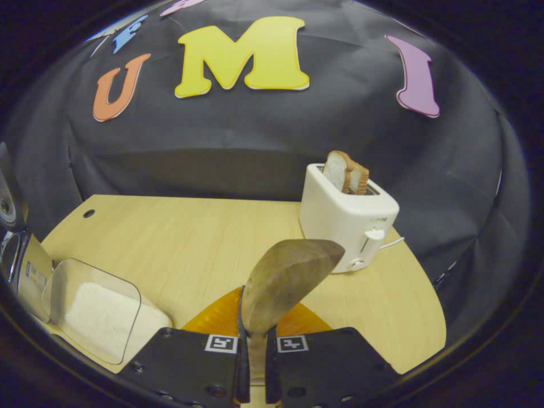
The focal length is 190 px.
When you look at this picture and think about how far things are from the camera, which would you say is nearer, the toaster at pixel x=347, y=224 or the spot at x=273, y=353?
The spot at x=273, y=353.
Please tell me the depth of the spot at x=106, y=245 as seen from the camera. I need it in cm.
Approx. 31.0cm.
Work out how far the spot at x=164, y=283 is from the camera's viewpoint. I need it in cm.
Approx. 26.2cm.
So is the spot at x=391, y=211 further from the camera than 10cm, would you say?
Yes.
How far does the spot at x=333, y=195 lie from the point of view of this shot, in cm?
Approx. 28.4cm.
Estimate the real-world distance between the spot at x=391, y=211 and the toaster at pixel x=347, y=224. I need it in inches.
Approx. 3.2in.
